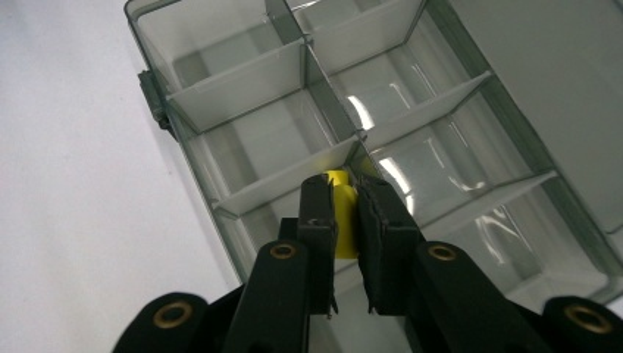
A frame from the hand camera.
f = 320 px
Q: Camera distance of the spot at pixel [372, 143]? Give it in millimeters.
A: 146 millimeters
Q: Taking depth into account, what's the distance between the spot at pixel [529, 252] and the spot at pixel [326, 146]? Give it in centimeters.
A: 11.5 centimeters
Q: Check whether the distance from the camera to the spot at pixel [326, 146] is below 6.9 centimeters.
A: no
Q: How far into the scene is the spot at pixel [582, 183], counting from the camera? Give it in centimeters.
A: 16.6 centimeters
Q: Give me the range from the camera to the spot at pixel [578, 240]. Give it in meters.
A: 0.132 meters
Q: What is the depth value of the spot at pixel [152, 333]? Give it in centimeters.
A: 4.9 centimeters
